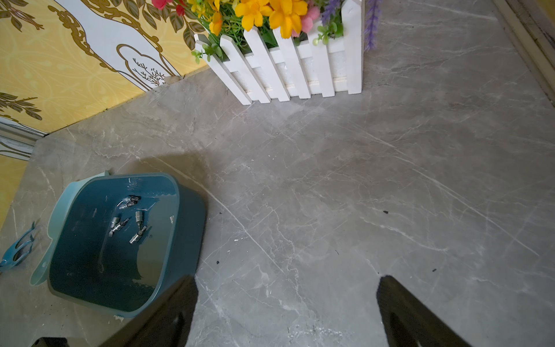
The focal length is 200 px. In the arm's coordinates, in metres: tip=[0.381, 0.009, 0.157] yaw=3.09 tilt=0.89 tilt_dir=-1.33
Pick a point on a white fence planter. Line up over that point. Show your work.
White fence planter: pixel (280, 73)
Where the gripper would land: (328, 269)
Offset right in the image ~ -0.040 m
Offset up in the image ~ 0.240 m
Image right, in the arm's axes = (cos(yaw), sin(yaw)) = (cos(3.09), sin(3.09)) = (-0.999, 0.052)
Image up, in the arm's axes = (-sin(yaw), cos(yaw)) = (-0.052, -0.999)
Move = offset right * image right + offset up * image up = -0.040 * (-0.999, 0.052) + 0.240 * (-0.052, -0.999) = (0.027, -0.242) m
New position = tip + move = (0.381, 0.009) + (0.027, -0.242) = (0.408, -0.233) m
Length of the move = sqrt(0.027**2 + (-0.242)**2) = 0.244 m
Lined up to begin with (within 0.02 m)? 0.244 >= 0.02, so no
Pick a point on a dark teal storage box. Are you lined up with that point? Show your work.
Dark teal storage box: pixel (110, 275)
Where the gripper would land: (328, 269)
Offset right in the image ~ -0.371 m
Offset up in the image ~ -0.016 m
Image right, in the arm's axes = (cos(yaw), sin(yaw)) = (cos(3.09), sin(3.09)) = (-0.999, 0.052)
Image up, in the arm's axes = (-sin(yaw), cos(yaw)) = (-0.052, -0.999)
Move = offset right * image right + offset up * image up = -0.371 * (-0.999, 0.052) + (-0.016) * (-0.052, -0.999) = (0.371, -0.003) m
New position = tip + move = (0.381, 0.009) + (0.371, -0.003) = (0.752, 0.006) m
Length of the move = sqrt(0.371**2 + (-0.003)**2) = 0.371 m
Lined up (within 0.02 m)? 0.371 >= 0.02, so no
